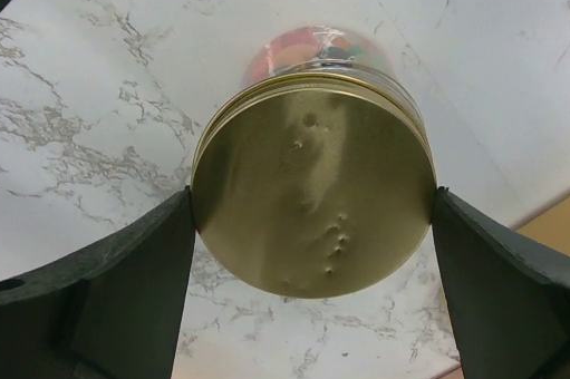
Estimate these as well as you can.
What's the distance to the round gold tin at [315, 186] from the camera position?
I'd say 14.0 cm.
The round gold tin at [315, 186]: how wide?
Probably around 7.9 cm.
